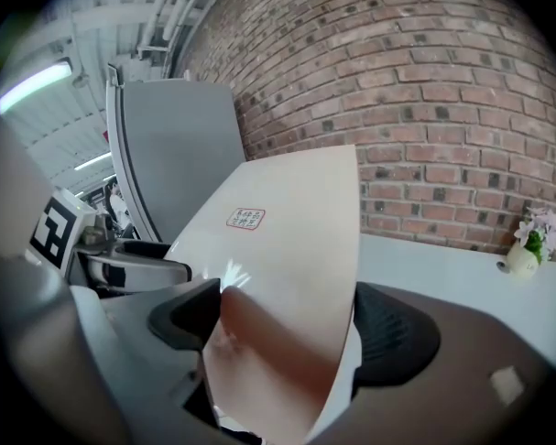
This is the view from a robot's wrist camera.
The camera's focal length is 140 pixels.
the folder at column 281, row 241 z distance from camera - 102 mm
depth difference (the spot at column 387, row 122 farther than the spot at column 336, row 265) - 194 mm
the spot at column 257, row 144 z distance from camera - 632 mm
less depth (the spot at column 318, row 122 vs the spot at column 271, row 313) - The spot at column 271, row 313
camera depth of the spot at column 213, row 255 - 117 mm
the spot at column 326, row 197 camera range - 107 mm
